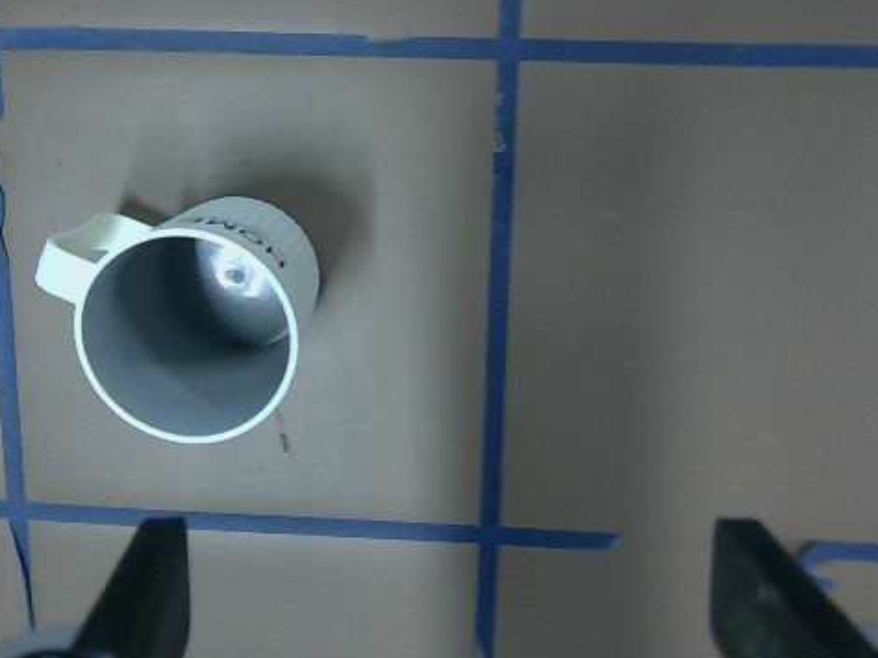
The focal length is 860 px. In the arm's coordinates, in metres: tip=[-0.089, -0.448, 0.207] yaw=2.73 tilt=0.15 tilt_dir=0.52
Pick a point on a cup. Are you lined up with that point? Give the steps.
Cup: at (193, 304)
Going straight down, the gripper lands at: (449, 254)
Offset right in the picture ≈ -0.109 m
Offset up in the picture ≈ -0.022 m
Picture right, in the arm's axes = (cos(yaw), sin(yaw)) = (cos(2.73), sin(2.73)) = (-0.916, 0.400)
Picture up, in the arm's axes = (-sin(yaw), cos(yaw)) = (-0.400, -0.916)
Move = offset right × picture right + offset up × picture up = -0.109 × (-0.916, 0.400) + (-0.022) × (-0.400, -0.916) = (0.109, -0.023) m
Target = tip + move = (-0.089, -0.448) + (0.109, -0.023) = (0.020, -0.471) m
Length of the move = √(0.109² + (-0.023)²) = 0.111 m
Lined up (within 0.02 m)? 0.111 ≥ 0.02, so no
